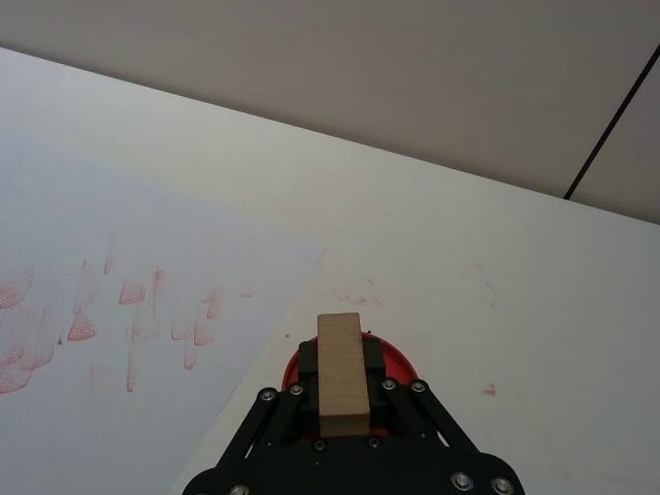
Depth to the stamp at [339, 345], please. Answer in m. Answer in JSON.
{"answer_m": 0.152}
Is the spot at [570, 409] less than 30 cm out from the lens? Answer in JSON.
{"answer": true}
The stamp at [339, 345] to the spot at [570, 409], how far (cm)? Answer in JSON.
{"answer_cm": 14.1}
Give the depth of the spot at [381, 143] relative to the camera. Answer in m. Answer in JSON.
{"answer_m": 0.383}
